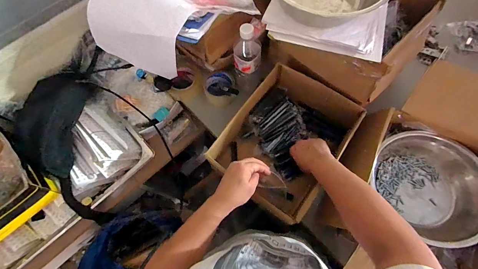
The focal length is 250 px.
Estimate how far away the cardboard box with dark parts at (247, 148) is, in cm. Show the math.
Edges: (329, 87), (253, 200)
Physical size ≈ 34.8 cm
Size in the image = √((329 - 253)² + (200 - 87)²) = 136 px
Distance = focal length · physical size / size in the image = 250 · 34.8 / 136 = 64.0 cm
